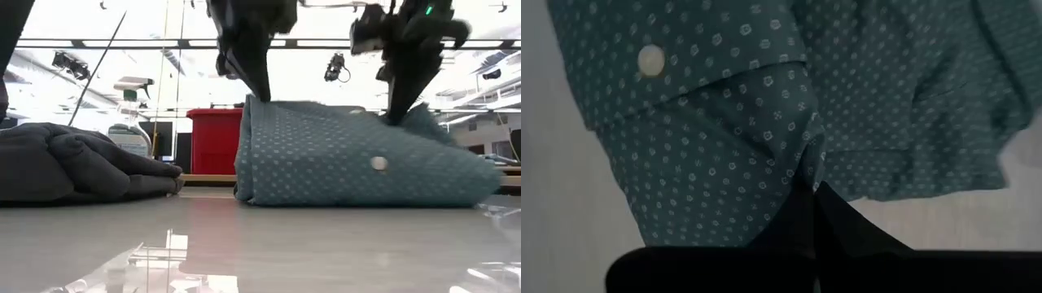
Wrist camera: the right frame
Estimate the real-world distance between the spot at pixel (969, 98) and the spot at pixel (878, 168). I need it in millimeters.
92

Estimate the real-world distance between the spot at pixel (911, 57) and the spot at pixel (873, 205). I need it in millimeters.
117

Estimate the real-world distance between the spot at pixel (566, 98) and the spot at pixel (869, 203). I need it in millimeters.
249

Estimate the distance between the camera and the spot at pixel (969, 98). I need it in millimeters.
206

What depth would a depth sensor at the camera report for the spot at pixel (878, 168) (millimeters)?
200

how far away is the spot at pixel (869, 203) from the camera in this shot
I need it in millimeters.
218

